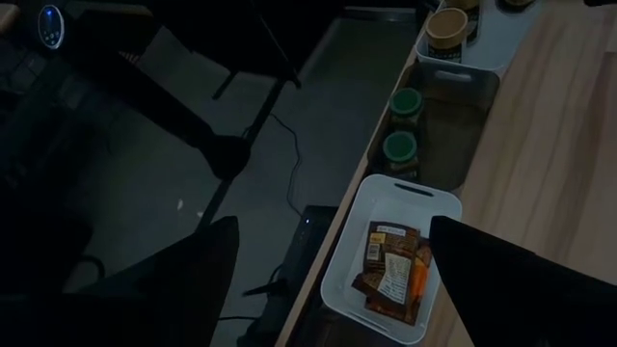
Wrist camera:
Tell me the sideways distance I'd have to cover to line up with the packet bin at (390, 270). Measure in centimeters.
Answer:
10.4cm right
How far do you have to raise or lower the gripper, in its own frame, to point straight at the packet bin at (390, 270) in centimeters?
Answer:
22.2cm down
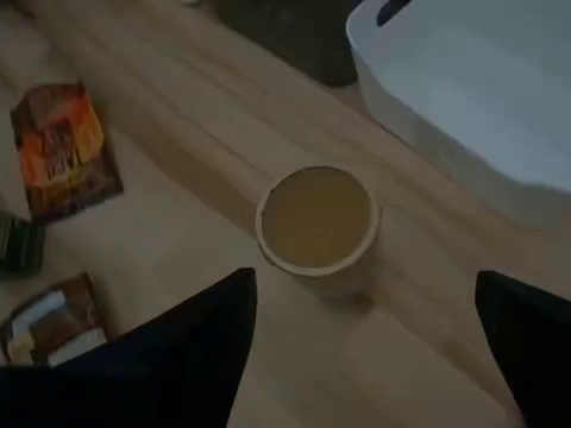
Tell me the sideways distance I'd have to cover to line up with the tan-lidded jar at (314, 226). Measure in centimeters.
Answer:
2.0cm left
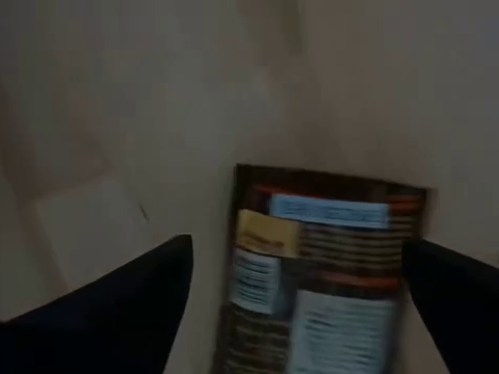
Tell me the sideways distance I'd have to cover to line up with the brown packet at (320, 275). Measure in centimeters.
Answer:
1.0cm right
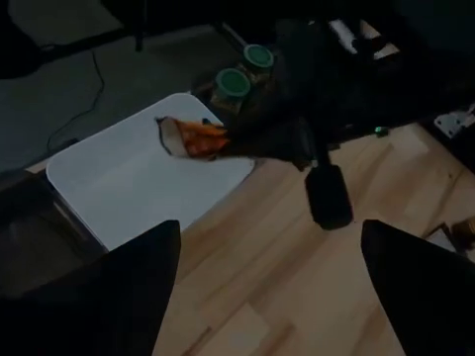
Tell me the sideways distance I'd have to cover to line up with the dark bin at (0, 237). Measure in centimeters.
Answer:
26.8cm left
